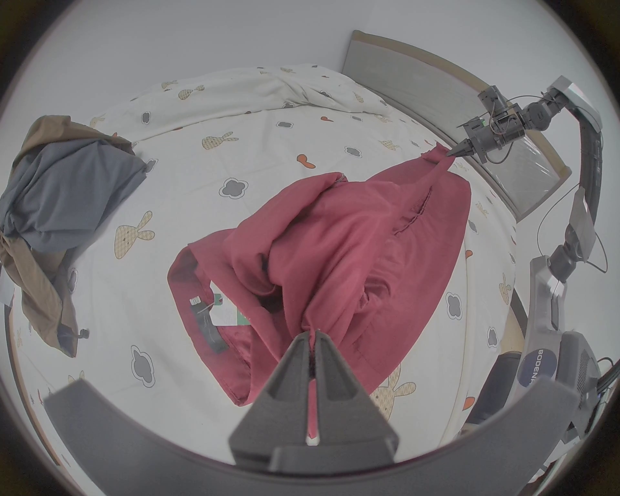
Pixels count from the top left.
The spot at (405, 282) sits 20 centimetres from the camera.
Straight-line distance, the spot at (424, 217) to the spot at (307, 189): 26 centimetres.
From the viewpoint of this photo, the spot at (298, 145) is 33 centimetres away.
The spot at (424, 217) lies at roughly 27 centimetres from the camera.
